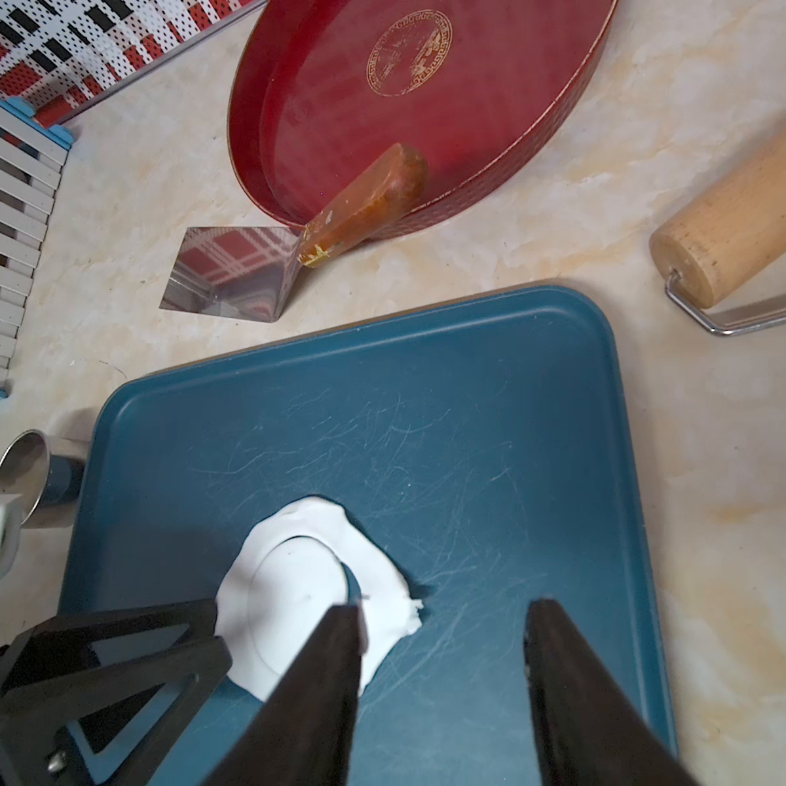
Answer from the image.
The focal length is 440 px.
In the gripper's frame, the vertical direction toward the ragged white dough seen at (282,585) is down.
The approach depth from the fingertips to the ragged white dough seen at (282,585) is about 0.105 meters.
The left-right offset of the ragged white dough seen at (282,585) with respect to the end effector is 0.085 meters to the left.
